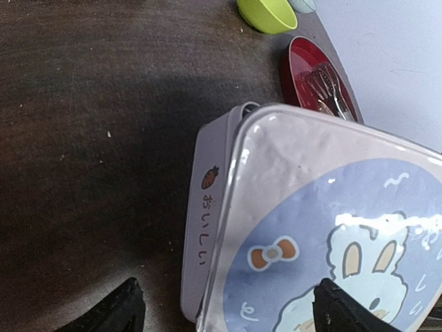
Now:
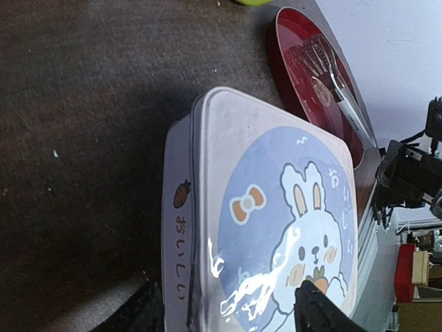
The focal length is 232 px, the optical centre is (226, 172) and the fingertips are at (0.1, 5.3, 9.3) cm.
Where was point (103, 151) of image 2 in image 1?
[148, 138]
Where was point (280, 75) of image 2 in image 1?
[290, 96]
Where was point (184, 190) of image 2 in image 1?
[212, 174]
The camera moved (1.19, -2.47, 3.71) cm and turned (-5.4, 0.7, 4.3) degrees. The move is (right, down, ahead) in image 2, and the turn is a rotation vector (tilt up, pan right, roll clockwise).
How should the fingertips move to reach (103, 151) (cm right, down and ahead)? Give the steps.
Same point in image 1: (148, 138)
Lens distortion: too large to triangulate
Depth ≈ 13.5 cm
Right of the camera ≈ -7.9 cm
Down from the camera ≈ -1.4 cm
From the fingertips = (right, down, depth) − fingertips = (-7.9, -1.4, 13.5) − (0.1, 5.3, 9.3) = (-8.0, -6.7, 4.2) cm
Between the fingers? no
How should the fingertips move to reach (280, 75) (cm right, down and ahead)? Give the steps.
Same point in image 1: (290, 96)
Lens distortion: too large to triangulate
Depth ≈ 26.1 cm
Right of the camera ≈ 6.6 cm
Down from the camera ≈ -11.9 cm
From the fingertips = (right, down, depth) − fingertips = (6.6, -11.9, 26.1) − (0.1, 5.3, 9.3) = (6.5, -17.2, 16.8) cm
Between the fingers? no
